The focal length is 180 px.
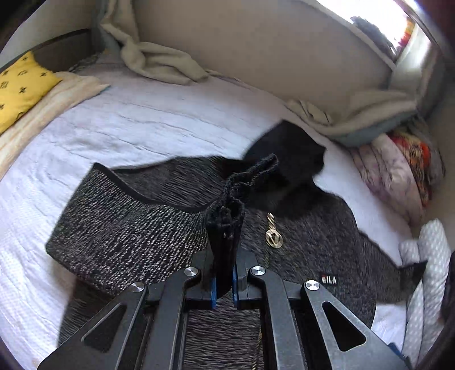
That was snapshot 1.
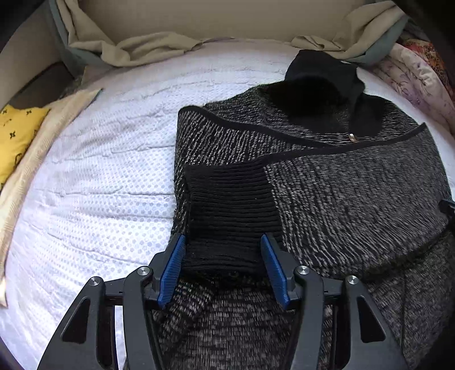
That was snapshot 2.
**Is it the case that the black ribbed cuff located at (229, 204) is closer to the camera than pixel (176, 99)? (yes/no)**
yes

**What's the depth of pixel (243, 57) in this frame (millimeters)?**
339

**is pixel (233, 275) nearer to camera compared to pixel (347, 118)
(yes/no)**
yes

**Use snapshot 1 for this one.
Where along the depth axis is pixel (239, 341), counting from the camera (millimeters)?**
154

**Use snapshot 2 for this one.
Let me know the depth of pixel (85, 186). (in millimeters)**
180

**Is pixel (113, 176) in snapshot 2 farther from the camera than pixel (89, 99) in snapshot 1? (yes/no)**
no

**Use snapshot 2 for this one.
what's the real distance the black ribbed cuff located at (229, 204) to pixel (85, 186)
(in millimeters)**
195

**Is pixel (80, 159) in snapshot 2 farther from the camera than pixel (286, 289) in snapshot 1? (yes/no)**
yes

